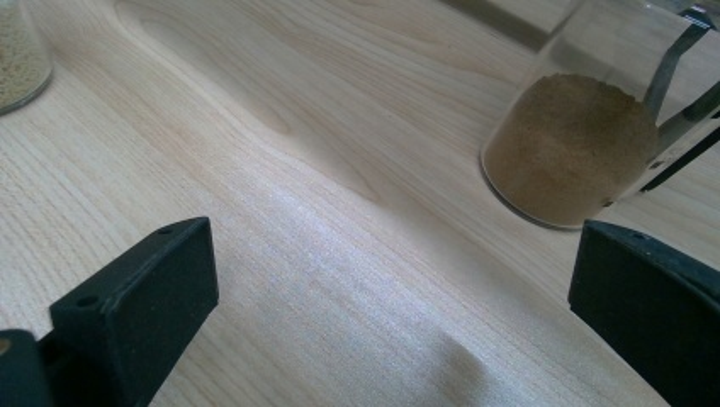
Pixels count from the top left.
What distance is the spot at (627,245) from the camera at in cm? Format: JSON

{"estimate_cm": 7.2}

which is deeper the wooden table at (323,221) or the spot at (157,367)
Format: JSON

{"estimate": "wooden table at (323,221)"}

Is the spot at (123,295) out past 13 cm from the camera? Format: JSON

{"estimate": false}

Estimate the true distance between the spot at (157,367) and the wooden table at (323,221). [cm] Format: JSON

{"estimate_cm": 7.3}

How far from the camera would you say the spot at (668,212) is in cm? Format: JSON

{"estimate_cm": 17.2}

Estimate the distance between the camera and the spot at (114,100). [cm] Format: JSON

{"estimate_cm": 14.6}

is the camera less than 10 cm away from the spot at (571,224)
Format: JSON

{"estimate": false}

